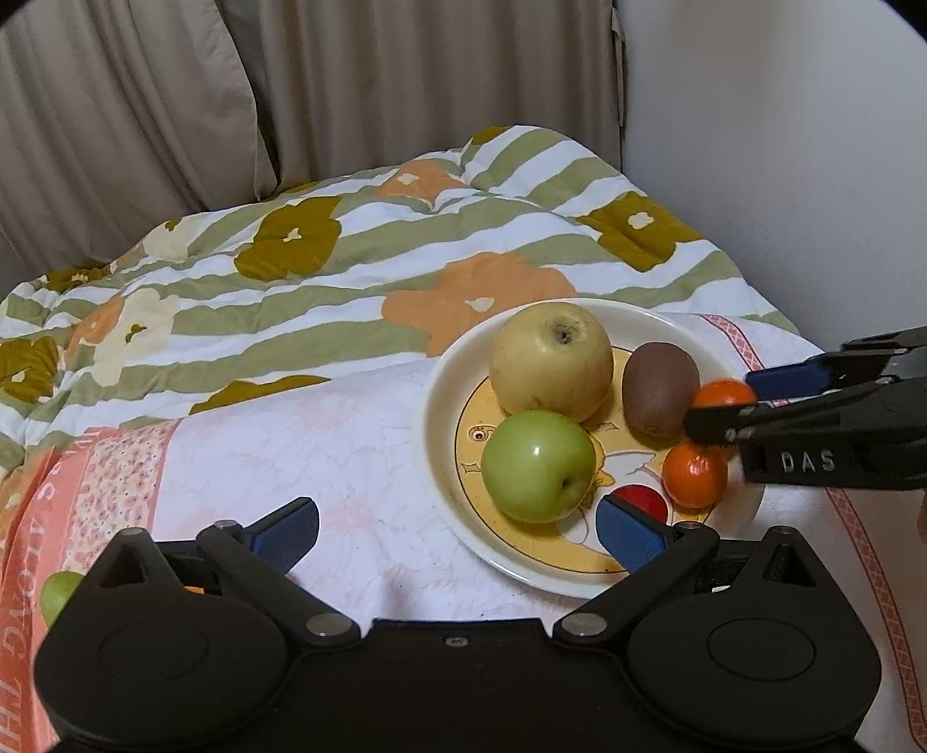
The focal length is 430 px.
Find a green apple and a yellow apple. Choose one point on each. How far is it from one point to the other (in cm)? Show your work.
Green apple: pixel (539, 456), depth ~ 19.1 cm
Yellow apple: pixel (551, 354), depth ~ 22.0 cm
Offset across the image ~ 5.1 cm
Depth offset = 22.0 - 19.1 = 2.9 cm
Total distance = sqrt(offset across the image**2 + depth offset**2) = sqrt(5.1**2 + 2.9**2) = 5.9 cm
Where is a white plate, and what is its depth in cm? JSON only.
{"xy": [462, 369], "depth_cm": 27.0}
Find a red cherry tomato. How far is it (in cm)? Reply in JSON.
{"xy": [654, 500], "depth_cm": 19.5}
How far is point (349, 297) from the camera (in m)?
0.681
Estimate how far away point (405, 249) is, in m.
0.718
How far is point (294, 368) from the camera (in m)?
0.594
